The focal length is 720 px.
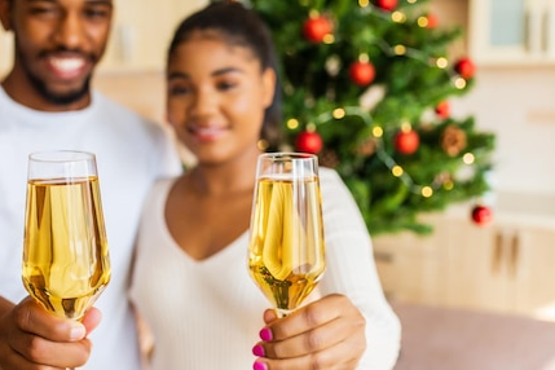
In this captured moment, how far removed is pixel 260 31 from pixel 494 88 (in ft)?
8.54

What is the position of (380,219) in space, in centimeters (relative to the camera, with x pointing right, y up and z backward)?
(24, -8, -166)

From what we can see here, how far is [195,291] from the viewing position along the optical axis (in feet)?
3.21

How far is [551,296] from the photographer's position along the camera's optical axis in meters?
2.92

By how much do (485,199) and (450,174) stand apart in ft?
4.85

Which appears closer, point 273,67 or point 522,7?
point 273,67

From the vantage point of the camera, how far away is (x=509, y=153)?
3481 millimetres

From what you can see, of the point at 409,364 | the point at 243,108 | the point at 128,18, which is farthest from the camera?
the point at 128,18

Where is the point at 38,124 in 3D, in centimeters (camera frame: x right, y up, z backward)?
(-35, 9, -106)

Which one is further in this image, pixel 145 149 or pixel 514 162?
pixel 514 162

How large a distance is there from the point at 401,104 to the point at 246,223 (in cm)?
73

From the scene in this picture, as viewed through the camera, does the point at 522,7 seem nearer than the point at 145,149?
No

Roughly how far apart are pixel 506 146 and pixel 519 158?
0.27 ft

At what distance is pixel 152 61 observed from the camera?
314 cm

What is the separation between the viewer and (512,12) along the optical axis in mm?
3025

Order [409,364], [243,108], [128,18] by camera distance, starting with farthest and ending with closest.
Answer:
[128,18]
[409,364]
[243,108]

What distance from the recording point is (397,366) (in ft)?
5.16

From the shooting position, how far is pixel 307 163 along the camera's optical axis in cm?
72

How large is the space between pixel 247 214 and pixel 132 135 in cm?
27

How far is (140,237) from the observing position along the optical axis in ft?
3.54

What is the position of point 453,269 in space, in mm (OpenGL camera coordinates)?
(744, -359, -3057)

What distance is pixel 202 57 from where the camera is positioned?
1024 millimetres

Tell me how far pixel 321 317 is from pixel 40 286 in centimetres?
27
